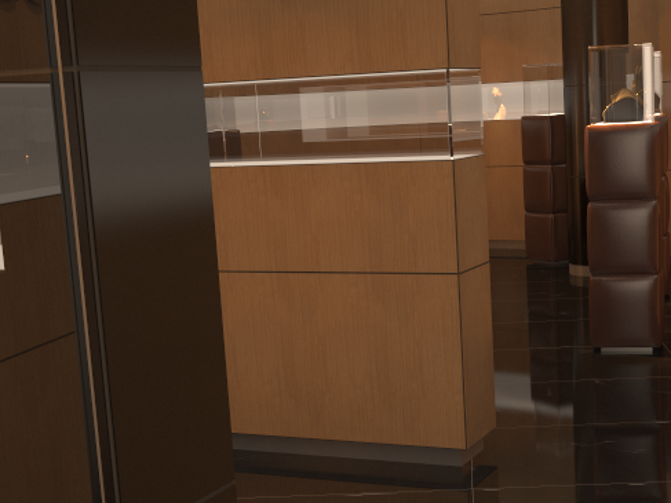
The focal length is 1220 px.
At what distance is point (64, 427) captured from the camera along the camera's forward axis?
2.16 metres

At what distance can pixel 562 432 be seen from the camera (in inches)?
244

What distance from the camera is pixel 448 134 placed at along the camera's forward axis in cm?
548

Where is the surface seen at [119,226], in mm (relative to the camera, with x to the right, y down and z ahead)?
(-398, -44, 2293)

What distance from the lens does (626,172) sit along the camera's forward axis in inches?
307

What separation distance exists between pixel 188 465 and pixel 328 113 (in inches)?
135

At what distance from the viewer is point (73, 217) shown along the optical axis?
7.29ft

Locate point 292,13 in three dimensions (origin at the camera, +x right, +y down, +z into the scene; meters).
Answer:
(-0.19, -1.10, 5.75)

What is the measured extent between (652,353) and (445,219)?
116 inches

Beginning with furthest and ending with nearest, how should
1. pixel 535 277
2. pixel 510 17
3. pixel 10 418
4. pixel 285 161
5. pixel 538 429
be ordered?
pixel 510 17, pixel 535 277, pixel 538 429, pixel 285 161, pixel 10 418

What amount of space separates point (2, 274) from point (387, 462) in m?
4.09

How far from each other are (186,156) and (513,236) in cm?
1141

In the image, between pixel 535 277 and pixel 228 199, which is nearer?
pixel 228 199

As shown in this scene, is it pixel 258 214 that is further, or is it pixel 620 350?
pixel 620 350

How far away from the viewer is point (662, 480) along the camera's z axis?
209 inches

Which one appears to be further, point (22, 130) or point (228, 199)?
point (228, 199)

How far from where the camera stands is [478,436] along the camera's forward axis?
577cm

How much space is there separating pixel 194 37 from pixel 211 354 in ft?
2.13

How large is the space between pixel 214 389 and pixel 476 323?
130 inches

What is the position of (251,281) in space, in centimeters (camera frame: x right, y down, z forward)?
(-41, 15, 605)

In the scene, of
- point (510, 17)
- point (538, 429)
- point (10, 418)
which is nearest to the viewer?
point (10, 418)

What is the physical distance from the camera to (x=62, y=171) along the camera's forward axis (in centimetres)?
219

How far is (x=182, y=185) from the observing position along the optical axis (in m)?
2.48
